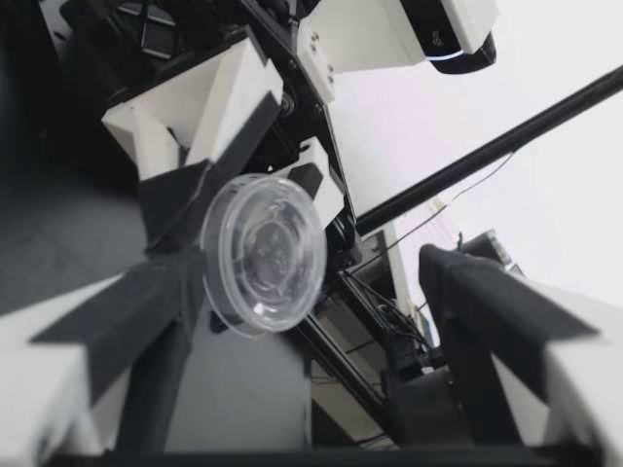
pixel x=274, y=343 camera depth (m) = 0.571
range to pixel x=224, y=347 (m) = 0.495
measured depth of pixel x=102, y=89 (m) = 0.480
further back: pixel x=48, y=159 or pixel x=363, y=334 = pixel x=363, y=334
